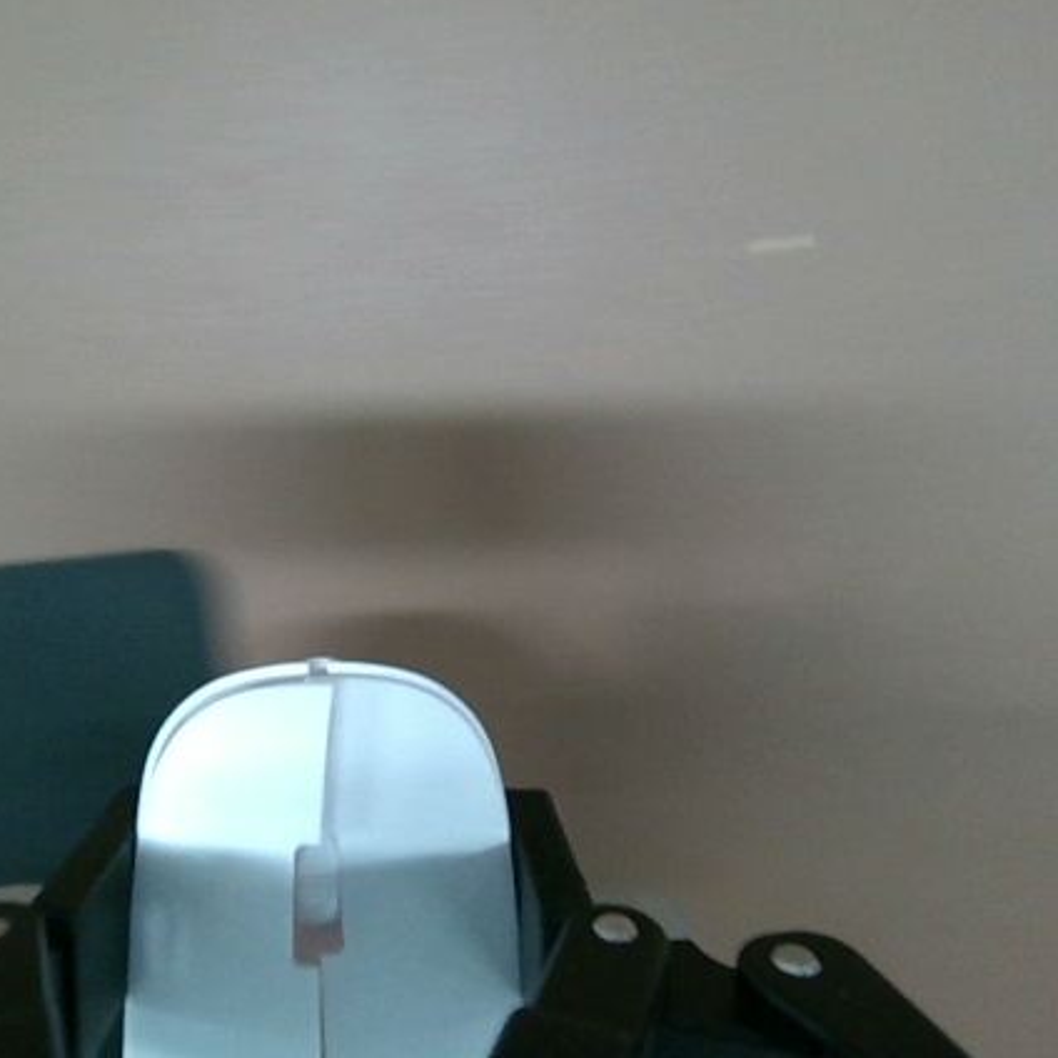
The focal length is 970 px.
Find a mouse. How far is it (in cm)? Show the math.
Position in the image: (315, 847)
Edges: (135, 858), (510, 858)
Span in pixels = 510 - 135 = 375 px
True span: about 5.3 cm
Distance = focal length * true span / span in pixels = 970 * 5.3 / 375 = 13.7 cm
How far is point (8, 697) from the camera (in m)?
0.21
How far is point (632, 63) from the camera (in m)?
0.19
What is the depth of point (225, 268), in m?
0.20
